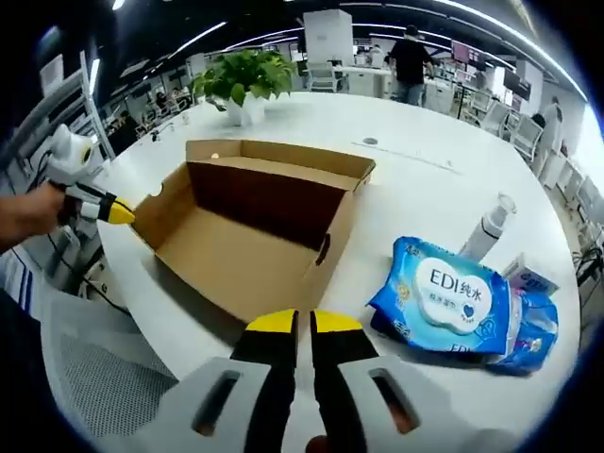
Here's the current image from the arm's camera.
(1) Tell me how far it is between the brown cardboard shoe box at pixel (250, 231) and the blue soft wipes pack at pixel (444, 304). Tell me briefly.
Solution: Around 26.9 centimetres, point to point.
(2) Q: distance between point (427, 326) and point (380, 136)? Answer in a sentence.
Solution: I'd say 48.9 centimetres.
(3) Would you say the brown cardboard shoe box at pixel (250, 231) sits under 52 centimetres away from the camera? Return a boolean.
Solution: True
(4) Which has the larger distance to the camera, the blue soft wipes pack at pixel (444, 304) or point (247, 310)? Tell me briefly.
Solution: point (247, 310)
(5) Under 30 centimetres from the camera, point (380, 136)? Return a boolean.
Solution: False
